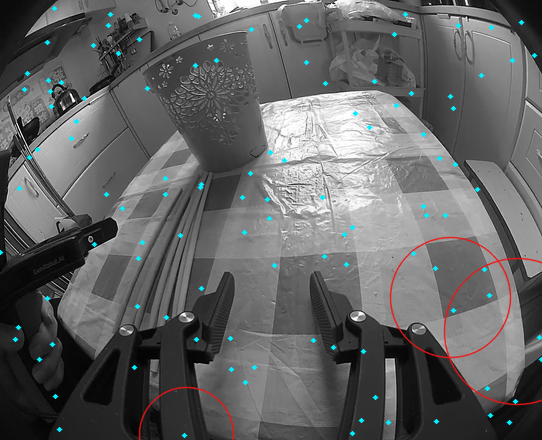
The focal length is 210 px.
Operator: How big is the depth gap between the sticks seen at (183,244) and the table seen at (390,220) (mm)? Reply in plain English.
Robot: The sticks seen at (183,244) is 37 millimetres farther back.
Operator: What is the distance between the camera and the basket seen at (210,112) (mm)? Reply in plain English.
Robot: I'd say 184 millimetres.
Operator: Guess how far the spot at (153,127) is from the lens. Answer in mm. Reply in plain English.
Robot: About 1121 millimetres.
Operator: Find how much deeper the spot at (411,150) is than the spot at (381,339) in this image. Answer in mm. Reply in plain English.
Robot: About 131 millimetres further away.
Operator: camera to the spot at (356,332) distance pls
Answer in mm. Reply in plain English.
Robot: About 70 millimetres from the camera.
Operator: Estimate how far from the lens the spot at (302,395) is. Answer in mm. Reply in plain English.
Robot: That's 86 millimetres.
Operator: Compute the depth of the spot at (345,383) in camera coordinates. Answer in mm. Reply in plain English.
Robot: It's roughly 85 millimetres from the lens.
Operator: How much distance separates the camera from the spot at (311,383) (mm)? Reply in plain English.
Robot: About 90 millimetres.
